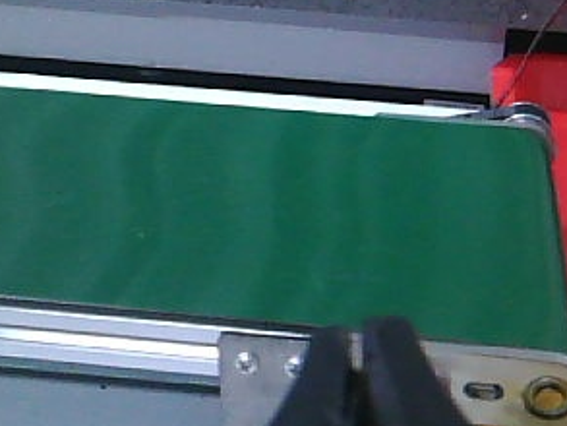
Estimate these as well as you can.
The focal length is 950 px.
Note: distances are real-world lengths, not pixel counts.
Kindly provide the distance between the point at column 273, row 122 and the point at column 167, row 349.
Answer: 14.0 centimetres.
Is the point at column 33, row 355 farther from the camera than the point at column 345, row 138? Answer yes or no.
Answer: No.
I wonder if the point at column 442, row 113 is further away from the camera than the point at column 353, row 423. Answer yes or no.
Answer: Yes.
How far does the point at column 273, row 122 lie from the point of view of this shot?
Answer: 41.5 centimetres.
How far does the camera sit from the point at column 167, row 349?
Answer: 30.5 centimetres.
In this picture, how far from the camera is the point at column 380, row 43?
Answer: 57.9 centimetres.
